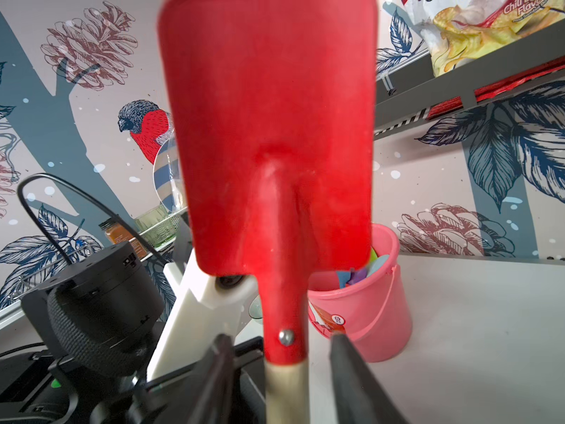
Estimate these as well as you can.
Looking down the gripper's axis, the fingertips are behind the round pink plastic bucket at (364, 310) by 20.9 centimetres.
The forward distance from the fingertips along the tool axis to the red shovel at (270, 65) is 2.4 centimetres.
To center on the round pink plastic bucket, the arm must translate right.
